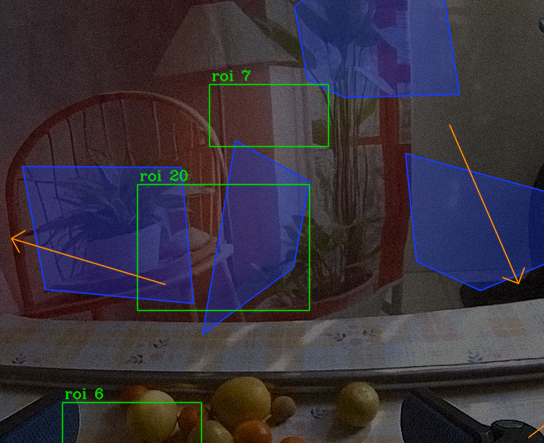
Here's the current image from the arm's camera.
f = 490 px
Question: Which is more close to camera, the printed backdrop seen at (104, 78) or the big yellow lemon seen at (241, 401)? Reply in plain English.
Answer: The big yellow lemon, I think.

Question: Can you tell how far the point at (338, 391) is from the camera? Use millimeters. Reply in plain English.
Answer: 539 millimeters or so.

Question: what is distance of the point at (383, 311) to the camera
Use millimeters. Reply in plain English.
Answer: About 1302 millimeters.

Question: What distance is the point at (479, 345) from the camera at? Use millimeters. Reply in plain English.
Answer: 601 millimeters or so.

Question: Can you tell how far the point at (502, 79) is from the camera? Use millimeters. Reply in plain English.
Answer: Depth: 1405 millimeters.

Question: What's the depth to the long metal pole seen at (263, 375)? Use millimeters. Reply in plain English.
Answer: 548 millimeters, roughly.

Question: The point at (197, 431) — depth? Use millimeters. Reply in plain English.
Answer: Somewhere near 454 millimeters.

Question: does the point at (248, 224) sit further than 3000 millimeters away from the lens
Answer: No.

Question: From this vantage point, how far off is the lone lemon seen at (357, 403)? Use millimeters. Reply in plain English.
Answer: About 486 millimeters.

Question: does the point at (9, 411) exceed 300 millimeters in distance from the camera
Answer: Yes.

